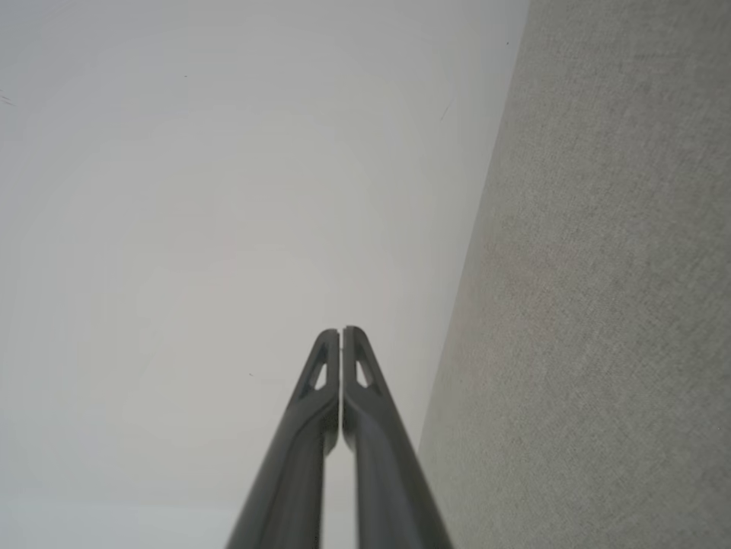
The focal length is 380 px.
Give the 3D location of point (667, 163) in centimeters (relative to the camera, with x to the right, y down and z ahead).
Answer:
(12.6, -4.7, 16.5)

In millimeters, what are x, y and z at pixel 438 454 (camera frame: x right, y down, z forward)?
(89, 223, 474)

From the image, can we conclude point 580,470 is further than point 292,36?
No

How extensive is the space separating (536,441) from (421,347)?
401 millimetres

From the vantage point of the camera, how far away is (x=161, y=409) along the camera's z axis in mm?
642

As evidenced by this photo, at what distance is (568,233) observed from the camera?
23.0 centimetres

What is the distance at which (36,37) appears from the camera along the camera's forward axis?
38.7cm

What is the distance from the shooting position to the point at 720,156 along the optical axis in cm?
14.3

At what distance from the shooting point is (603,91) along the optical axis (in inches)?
8.18

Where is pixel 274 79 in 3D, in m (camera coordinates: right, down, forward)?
(-0.113, -0.242, 0.457)

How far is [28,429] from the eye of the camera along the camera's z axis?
24.29 inches

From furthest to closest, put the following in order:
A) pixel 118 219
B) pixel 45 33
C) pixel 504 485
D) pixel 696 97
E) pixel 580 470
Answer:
pixel 118 219, pixel 45 33, pixel 504 485, pixel 580 470, pixel 696 97

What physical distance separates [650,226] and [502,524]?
0.801 feet

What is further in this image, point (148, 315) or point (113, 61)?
point (148, 315)

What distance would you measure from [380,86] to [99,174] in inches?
15.26

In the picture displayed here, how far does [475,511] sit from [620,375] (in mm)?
230

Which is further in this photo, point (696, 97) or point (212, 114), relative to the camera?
point (212, 114)

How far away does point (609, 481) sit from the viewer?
0.618 ft

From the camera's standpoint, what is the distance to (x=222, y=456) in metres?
0.707

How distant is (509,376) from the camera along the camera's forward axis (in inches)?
11.37

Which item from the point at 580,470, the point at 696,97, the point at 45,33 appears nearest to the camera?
the point at 696,97

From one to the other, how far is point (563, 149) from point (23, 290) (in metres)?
0.695

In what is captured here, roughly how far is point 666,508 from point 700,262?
100 millimetres
